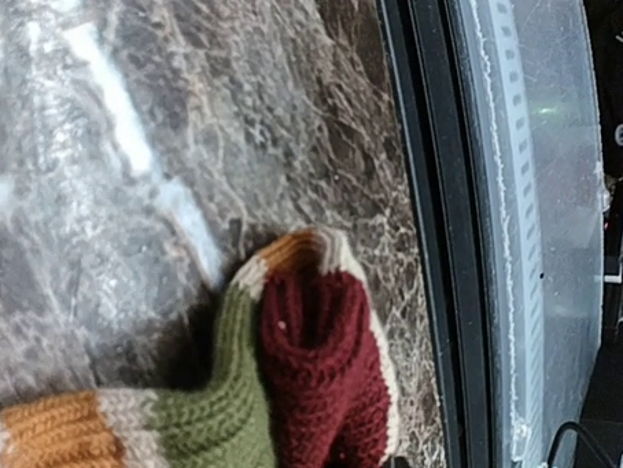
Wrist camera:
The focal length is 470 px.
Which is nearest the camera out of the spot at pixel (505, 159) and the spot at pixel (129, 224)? The spot at pixel (129, 224)
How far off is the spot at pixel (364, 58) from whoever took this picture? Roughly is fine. 109 mm
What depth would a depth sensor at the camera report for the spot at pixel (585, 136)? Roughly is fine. 388 mm
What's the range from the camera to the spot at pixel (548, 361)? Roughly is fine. 268 mm
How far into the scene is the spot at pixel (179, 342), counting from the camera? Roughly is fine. 72 mm
